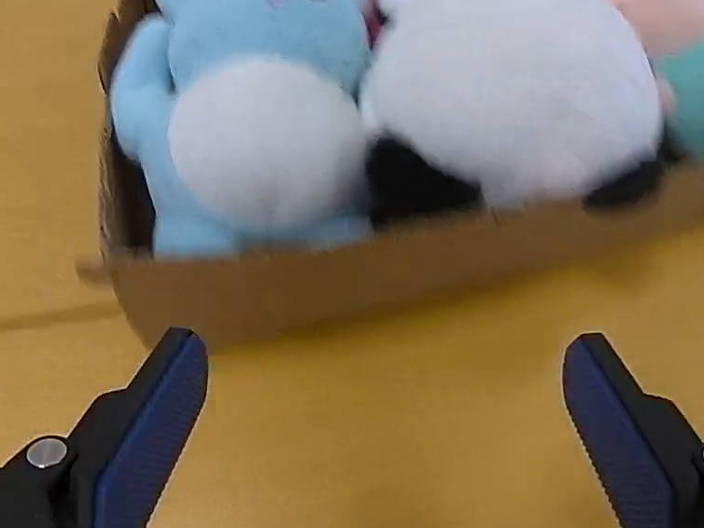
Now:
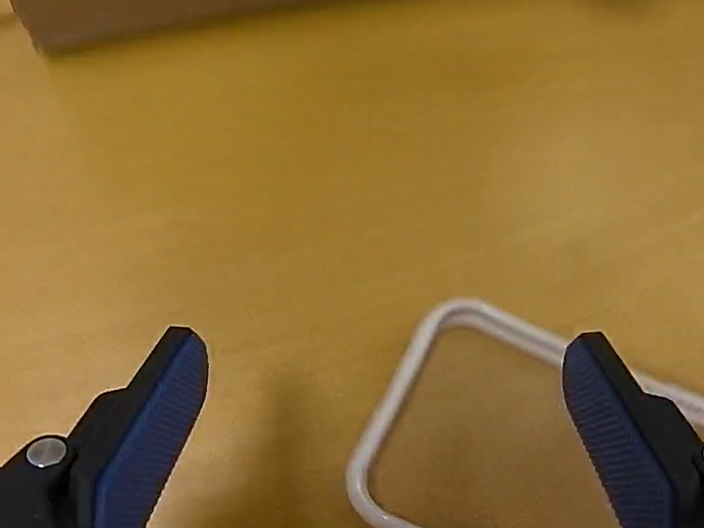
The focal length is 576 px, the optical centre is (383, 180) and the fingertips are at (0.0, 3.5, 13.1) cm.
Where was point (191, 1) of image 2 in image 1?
[276, 324]
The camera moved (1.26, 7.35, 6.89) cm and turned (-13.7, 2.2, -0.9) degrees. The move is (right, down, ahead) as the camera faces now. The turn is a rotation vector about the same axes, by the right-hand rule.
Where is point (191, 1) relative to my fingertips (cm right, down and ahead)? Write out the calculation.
Match in image 1: (276, 324)
Lens distortion: too large to triangulate
Depth by eye ~ 20.6 cm
Right of the camera ~ -7.4 cm
Down from the camera ~ -6.9 cm
Offset = (right, down, depth) - fingertips = (-7.4, -6.9, 20.6) - (0.0, 3.5, 13.1) = (-7.4, -10.4, 7.5) cm
Would the fingertips close on that exact spot? no
